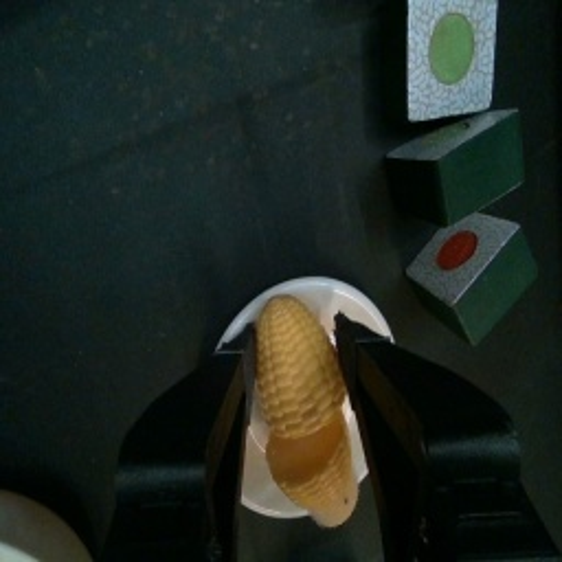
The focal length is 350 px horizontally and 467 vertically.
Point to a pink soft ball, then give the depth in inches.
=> I can't spot any pink soft ball.
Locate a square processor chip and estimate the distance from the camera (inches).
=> The camera can't see the square processor chip from here.
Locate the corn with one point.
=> (299, 398)
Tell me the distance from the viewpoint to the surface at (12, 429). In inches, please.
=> Approximately 6.3 inches.
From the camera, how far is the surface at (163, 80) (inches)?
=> Approximately 5.6 inches.
